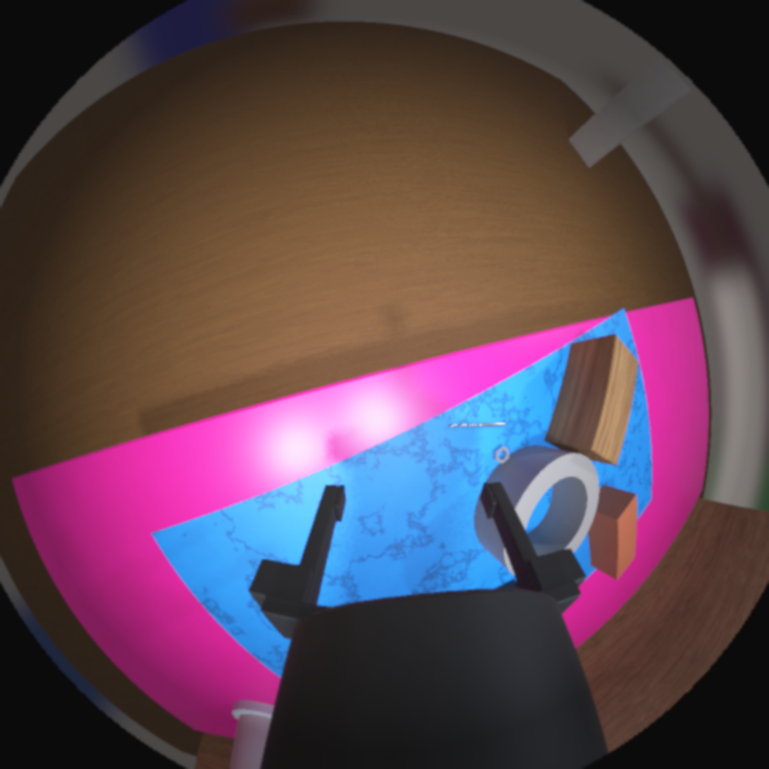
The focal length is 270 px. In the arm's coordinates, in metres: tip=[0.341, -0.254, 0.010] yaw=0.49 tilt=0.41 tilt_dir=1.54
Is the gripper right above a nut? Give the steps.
Nut: at (503, 456)
Where the gripper would land: (382, 454)
Error right in the picture ≈ 0.102 m
Error up in the picture ≈ -0.009 m
Picture right, in the arm's axes = (cos(yaw), sin(yaw)) = (cos(0.49), sin(0.49)) = (0.882, 0.471)
Picture up, in the arm's axes = (-sin(yaw), cos(yaw)) = (-0.471, 0.882)
Move = error right * picture right + error up * picture up = 0.102 * (0.882, 0.471) + (-0.009) * (-0.471, 0.882) = (0.094, 0.040) m
Target = tip + move = (0.341, -0.254) + (0.094, 0.040) = (0.435, -0.214) m
Length of the move = sqrt(0.094^2 + 0.040^2) = 0.102 m
Lined up (within 0.02 m)? 0.102 >= 0.02, so no
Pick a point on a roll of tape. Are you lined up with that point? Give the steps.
Roll of tape: at (526, 489)
Where the gripper would land: (382, 454)
Error right in the picture ≈ 0.093 m
Error up in the picture ≈ -0.023 m
Picture right, in the arm's axes = (cos(yaw), sin(yaw)) = (cos(0.49), sin(0.49)) = (0.882, 0.471)
Picture up, in the arm's axes = (-sin(yaw), cos(yaw)) = (-0.471, 0.882)
Move = error right * picture right + error up * picture up = 0.093 * (0.882, 0.471) + (-0.023) * (-0.471, 0.882) = (0.093, 0.024) m
Target = tip + move = (0.341, -0.254) + (0.093, 0.024) = (0.434, -0.230) m
Length of the move = sqrt(0.093^2 + 0.024^2) = 0.096 m
Lined up (within 0.02 m)? 0.096 >= 0.02, so no
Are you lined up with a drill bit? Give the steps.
Drill bit: at (478, 425)
Where the gripper would land: (382, 454)
Error right in the picture ≈ 0.076 m
Error up in the picture ≈ 0.019 m
Picture right, in the arm's axes = (cos(yaw), sin(yaw)) = (cos(0.49), sin(0.49)) = (0.882, 0.471)
Picture up, in the arm's axes = (-sin(yaw), cos(yaw)) = (-0.471, 0.882)
Move = error right * picture right + error up * picture up = 0.076 * (0.882, 0.471) + 0.019 * (-0.471, 0.882) = (0.058, 0.053) m
Target = tip + move = (0.341, -0.254) + (0.058, 0.053) = (0.399, -0.201) m
Length of the move = sqrt(0.058^2 + 0.053^2) = 0.079 m
Lined up (within 0.02 m)? 0.079 >= 0.02, so no
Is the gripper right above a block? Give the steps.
Block: at (595, 400)
Where the gripper would land: (382, 454)
Error right in the picture ≈ 0.169 m
Error up in the picture ≈ 0.038 m
Picture right, in the arm's axes = (cos(yaw), sin(yaw)) = (cos(0.49), sin(0.49)) = (0.882, 0.471)
Picture up, in the arm's axes = (-sin(yaw), cos(yaw)) = (-0.471, 0.882)
Move = error right * picture right + error up * picture up = 0.169 * (0.882, 0.471) + 0.038 * (-0.471, 0.882) = (0.131, 0.113) m
Target = tip + move = (0.341, -0.254) + (0.131, 0.113) = (0.472, -0.141) m
Length of the move = sqrt(0.131^2 + 0.113^2) = 0.173 m
Lined up (within 0.02 m)? 0.173 >= 0.02, so no
